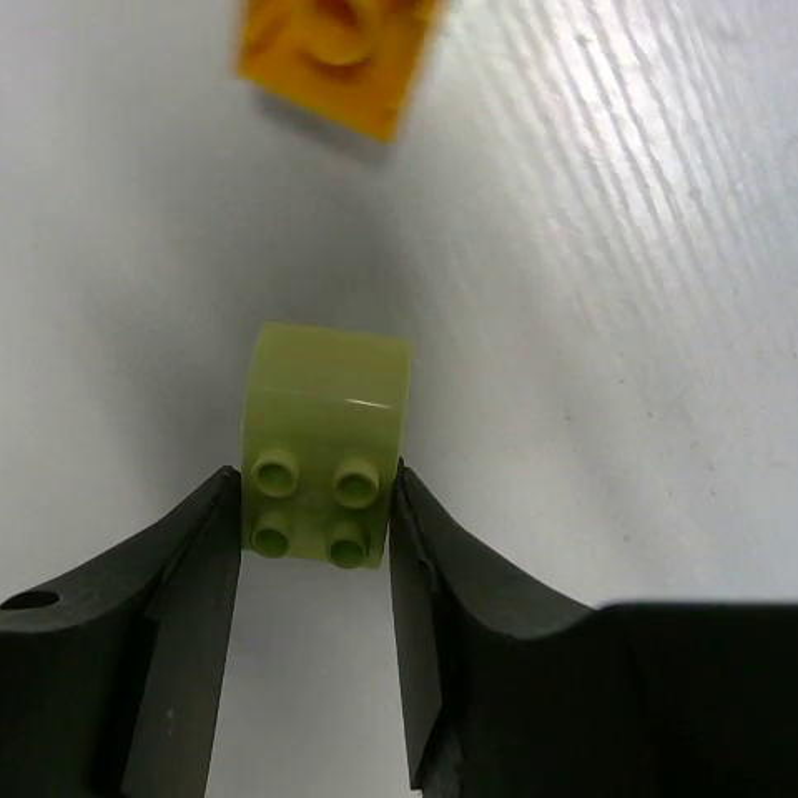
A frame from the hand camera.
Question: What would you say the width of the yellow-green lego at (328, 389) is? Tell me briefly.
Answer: Looks like 1.2 inches.

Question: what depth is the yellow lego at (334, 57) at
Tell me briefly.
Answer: About 4.3 inches from the camera.

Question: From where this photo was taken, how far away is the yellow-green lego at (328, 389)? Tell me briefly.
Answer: 5.0 inches, roughly.

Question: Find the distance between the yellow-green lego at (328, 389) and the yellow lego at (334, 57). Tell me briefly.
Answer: roughly 2.3 inches

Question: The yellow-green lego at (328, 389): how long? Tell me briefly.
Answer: I'd put the yellow-green lego at (328, 389) at 1.9 inches.

